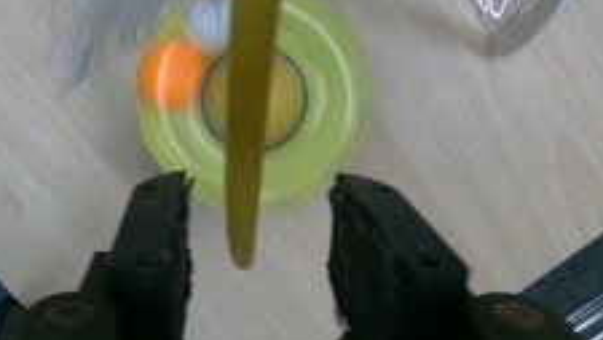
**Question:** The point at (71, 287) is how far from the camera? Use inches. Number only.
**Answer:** 10.5

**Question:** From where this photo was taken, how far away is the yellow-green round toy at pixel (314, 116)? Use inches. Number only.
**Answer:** 8.7

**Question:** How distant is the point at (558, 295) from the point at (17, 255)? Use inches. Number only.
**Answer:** 41.6

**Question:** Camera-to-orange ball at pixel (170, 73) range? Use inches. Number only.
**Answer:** 8.0

